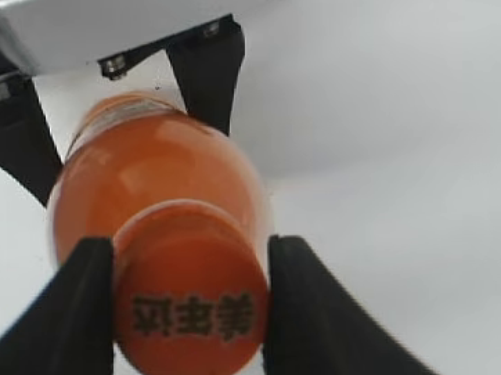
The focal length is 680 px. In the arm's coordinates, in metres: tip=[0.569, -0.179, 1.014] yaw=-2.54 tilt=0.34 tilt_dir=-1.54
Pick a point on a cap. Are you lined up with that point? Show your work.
Cap: at (188, 313)
Where the gripper would land: (193, 293)
Offset right in the image ~ -0.001 m
Offset up in the image ~ -0.002 m
Image right, in the arm's axes = (cos(yaw), sin(yaw)) = (cos(-2.54), sin(-2.54)) = (-0.824, -0.566)
Image up, in the arm's axes = (-sin(yaw), cos(yaw)) = (0.566, -0.824)
Move = offset right * image right + offset up * image up = -0.001 * (-0.824, -0.566) + (-0.002) * (0.566, -0.824) = (0.000, 0.002) m
Goal = tip + move = (0.569, -0.179) + (0.000, 0.002) = (0.569, -0.177) m
Distance to move = sqrt(0.000**2 + 0.002**2) = 0.002 m
Lined up (within 0.02 m)? 0.002 < 0.02, so yes
